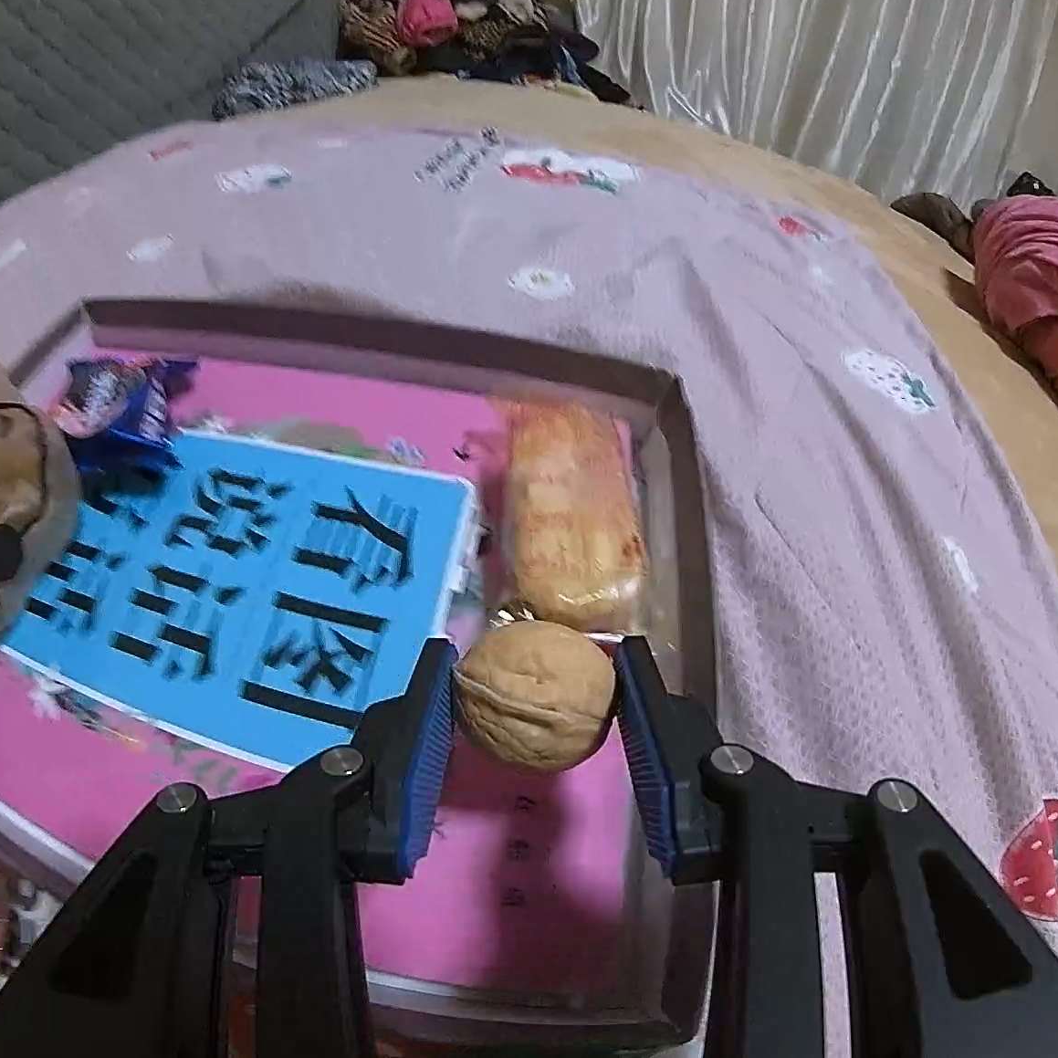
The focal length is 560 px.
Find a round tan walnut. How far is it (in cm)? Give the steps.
Location: (536, 694)
Opposite edges: (458, 666), (612, 721)
Size in pixels = √((612 - 458)² + (721 - 666)²) = 164 px
Real size ≈ 3.3 cm
Distance from the camera = focal length · real size / size in pixels = 560 · 3.3 / 164 = 11.3 cm
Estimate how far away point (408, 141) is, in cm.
49.7
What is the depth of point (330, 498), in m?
0.189
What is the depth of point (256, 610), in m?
0.157
